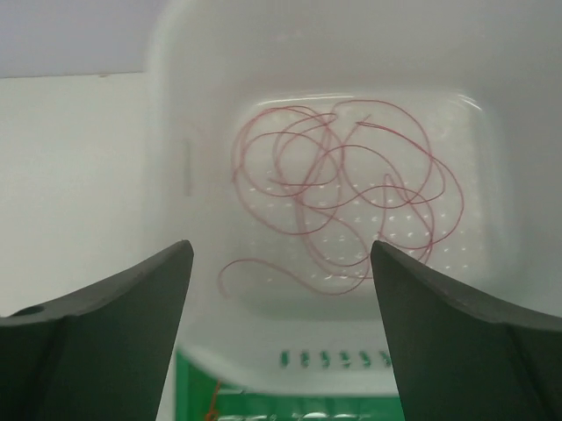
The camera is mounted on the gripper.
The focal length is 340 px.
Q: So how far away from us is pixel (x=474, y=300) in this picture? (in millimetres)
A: about 85 millimetres
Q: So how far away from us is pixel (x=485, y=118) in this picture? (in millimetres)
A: about 368 millimetres
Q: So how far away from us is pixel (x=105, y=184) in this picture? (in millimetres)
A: about 370 millimetres
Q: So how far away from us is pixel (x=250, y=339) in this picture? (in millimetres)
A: about 222 millimetres
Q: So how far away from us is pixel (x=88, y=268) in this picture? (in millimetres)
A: about 354 millimetres
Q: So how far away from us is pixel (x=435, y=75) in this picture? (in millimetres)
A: about 361 millimetres
